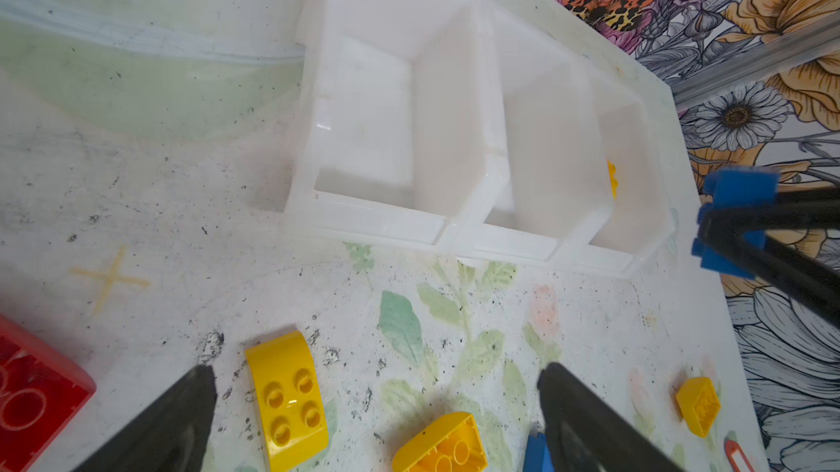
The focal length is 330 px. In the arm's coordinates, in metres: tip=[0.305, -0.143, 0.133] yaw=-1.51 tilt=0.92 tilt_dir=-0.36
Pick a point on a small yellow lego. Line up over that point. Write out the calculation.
Small yellow lego: at (280, 360)
Where the gripper would land: (283, 358)
Offset right in the image ≈ -0.002 m
Offset up in the image ≈ -0.001 m
Image right, in the arm's axes = (cos(yaw), sin(yaw)) = (cos(-1.51), sin(-1.51)) = (0.061, -0.998)
Image up, in the arm's axes = (-sin(yaw), cos(yaw)) = (0.998, 0.061)
Move = offset right × image right + offset up × image up = -0.002 × (0.061, -0.998) + (-0.001) × (0.998, 0.061) = (-0.001, 0.002) m
New position = tip + move = (0.305, -0.143) + (-0.001, 0.002) = (0.304, -0.141) m
Length of the move = √((-0.001)² + 0.002²) = 0.002 m
Lined up to begin with (within 0.02 m)? 0.002 < 0.02, so yes
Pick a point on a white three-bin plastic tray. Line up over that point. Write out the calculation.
White three-bin plastic tray: at (465, 129)
Where the gripper would land: (283, 358)
Offset right in the image ≈ 0.100 m
Offset up in the image ≈ 0.135 m
Image right, in the arm's axes = (cos(yaw), sin(yaw)) = (cos(-1.51), sin(-1.51)) = (0.061, -0.998)
Image up, in the arm's axes = (-sin(yaw), cos(yaw)) = (0.998, 0.061)
Move = offset right × image right + offset up × image up = 0.100 × (0.061, -0.998) + 0.135 × (0.998, 0.061) = (0.141, -0.092) m
New position = tip + move = (0.305, -0.143) + (0.141, -0.092) = (0.446, -0.235) m
Length of the move = √(0.141² + (-0.092)²) = 0.168 m
Lined up to begin with (within 0.02 m)? 0.168 ≥ 0.02, so no
